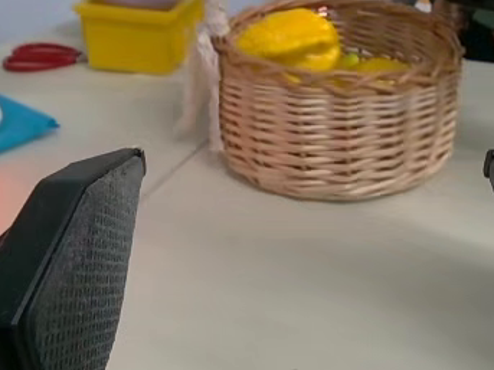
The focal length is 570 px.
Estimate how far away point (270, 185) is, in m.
0.400
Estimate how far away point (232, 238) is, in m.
0.360
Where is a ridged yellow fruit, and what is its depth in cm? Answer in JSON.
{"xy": [298, 39], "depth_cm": 42.8}
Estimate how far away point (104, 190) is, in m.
0.084
